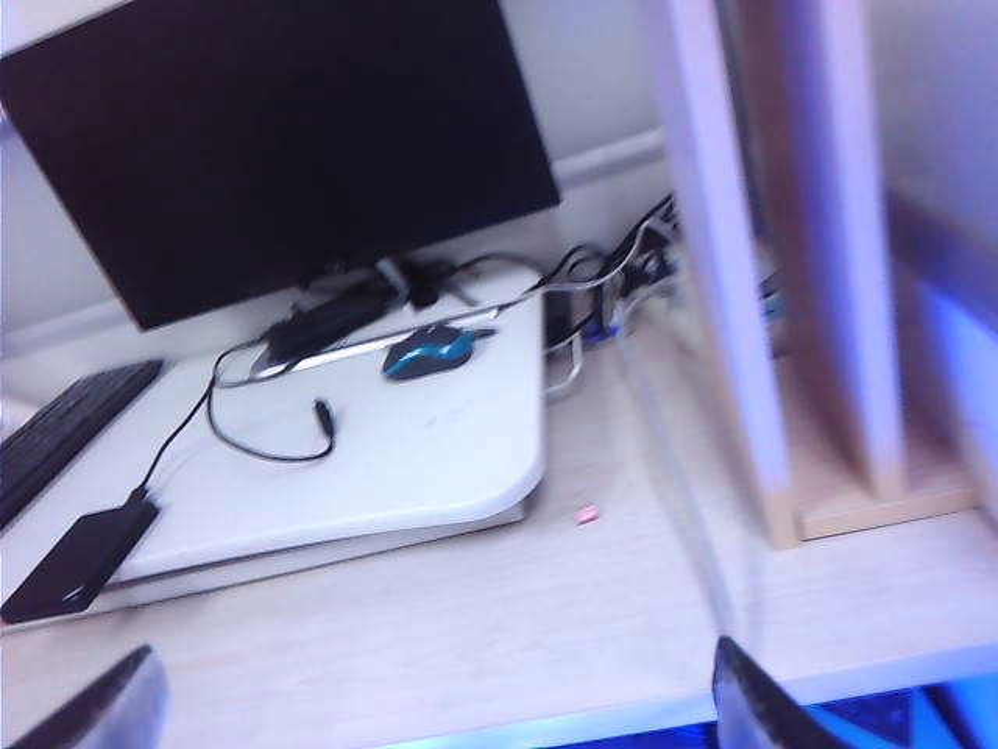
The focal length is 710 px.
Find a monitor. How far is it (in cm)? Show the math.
Position in the image: (283, 141)
Edge pixels: (54, 191), (514, 53)
Size in pixels = sqrt((514 - 54)^2 + (191 - 53)^2) = 480 px
Actual size ≈ 53.7 cm
Distance = focal length * actual size / size in pixels = 710 * 53.7 / 480 = 79.4 cm
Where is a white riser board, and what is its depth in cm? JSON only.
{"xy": [454, 453], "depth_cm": 56.3}
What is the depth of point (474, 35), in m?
0.70
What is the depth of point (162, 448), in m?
0.73
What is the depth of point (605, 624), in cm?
44.7
